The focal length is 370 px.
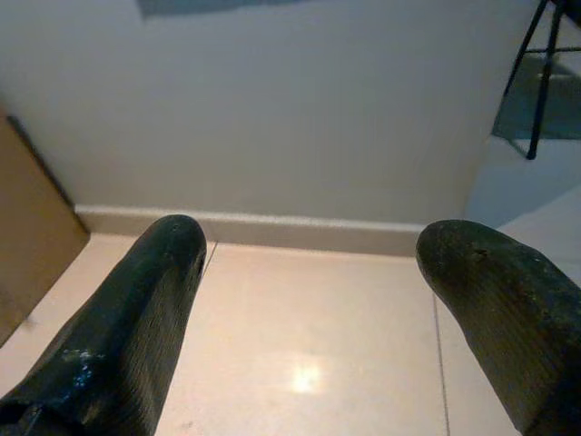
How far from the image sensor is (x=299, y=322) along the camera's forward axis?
784mm

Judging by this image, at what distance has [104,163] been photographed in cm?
88.1

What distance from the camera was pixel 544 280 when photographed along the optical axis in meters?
0.066

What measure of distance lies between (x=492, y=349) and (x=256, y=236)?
857 millimetres

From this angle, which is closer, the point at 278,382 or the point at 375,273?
the point at 278,382

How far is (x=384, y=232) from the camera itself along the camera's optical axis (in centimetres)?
83.1

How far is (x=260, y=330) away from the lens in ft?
2.555

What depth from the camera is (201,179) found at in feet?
2.778

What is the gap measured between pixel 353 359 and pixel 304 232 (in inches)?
11.86

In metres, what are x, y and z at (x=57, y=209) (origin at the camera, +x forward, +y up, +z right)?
(0.950, 0.013, -0.600)

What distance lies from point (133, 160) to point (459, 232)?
86.9cm

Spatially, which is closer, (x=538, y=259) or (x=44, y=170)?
(x=538, y=259)

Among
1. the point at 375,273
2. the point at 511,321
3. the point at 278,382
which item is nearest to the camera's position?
the point at 511,321

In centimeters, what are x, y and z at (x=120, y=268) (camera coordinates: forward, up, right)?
(7.5, -1.1, -3.5)

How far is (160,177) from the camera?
871 mm

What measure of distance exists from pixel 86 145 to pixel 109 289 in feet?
3.000

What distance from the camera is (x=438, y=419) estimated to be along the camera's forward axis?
63.9cm

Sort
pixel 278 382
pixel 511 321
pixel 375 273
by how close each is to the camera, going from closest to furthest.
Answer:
pixel 511 321
pixel 278 382
pixel 375 273

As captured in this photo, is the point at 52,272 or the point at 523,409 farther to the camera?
the point at 52,272

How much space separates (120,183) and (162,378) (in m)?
0.938

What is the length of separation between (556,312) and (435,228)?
0.042 m

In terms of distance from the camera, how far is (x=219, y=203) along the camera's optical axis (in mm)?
894

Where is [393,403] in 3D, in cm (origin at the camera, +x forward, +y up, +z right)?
(66.3, -34.1, 18.7)
